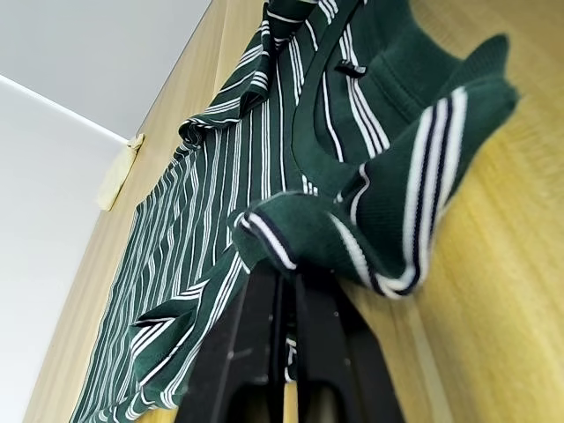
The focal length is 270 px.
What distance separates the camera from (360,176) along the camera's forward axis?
0.095 m

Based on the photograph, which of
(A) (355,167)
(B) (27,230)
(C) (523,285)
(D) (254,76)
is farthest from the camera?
(B) (27,230)

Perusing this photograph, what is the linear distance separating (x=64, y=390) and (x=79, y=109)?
0.776 meters

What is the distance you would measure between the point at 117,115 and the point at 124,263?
65.1cm

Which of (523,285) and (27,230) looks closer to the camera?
(523,285)

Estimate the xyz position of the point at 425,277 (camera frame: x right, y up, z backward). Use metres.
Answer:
(0.044, -0.015, -0.085)

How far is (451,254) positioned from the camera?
0.280ft

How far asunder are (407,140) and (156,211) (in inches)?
14.48

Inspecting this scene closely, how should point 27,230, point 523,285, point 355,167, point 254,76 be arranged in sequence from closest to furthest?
point 523,285, point 355,167, point 254,76, point 27,230

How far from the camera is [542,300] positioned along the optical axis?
0.068m

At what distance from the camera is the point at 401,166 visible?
85mm

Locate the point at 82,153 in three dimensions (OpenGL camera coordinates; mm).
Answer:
(-584, 216, -768)

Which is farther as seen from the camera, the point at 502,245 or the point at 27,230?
the point at 27,230

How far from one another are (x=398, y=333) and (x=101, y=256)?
597 mm

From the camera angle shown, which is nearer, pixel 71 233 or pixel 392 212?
pixel 392 212

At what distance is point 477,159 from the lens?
8.9 centimetres

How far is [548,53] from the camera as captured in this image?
0.273 feet

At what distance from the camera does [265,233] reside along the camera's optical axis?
0.251 feet

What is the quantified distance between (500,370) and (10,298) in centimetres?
80.5

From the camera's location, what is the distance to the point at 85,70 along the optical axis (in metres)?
0.730

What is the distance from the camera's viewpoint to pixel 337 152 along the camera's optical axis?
0.131 metres

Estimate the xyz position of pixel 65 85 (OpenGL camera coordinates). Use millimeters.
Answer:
(-619, 405, -746)

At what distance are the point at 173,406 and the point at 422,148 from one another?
193mm
